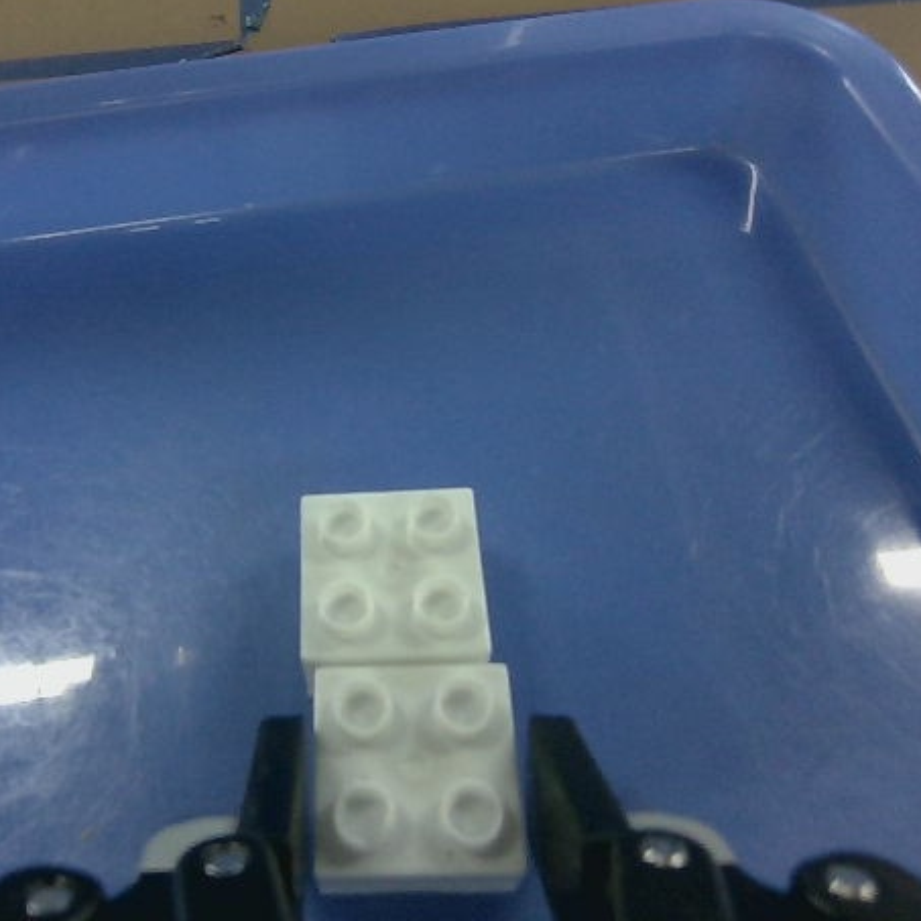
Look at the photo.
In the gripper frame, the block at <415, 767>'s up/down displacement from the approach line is 0.8 centimetres up.
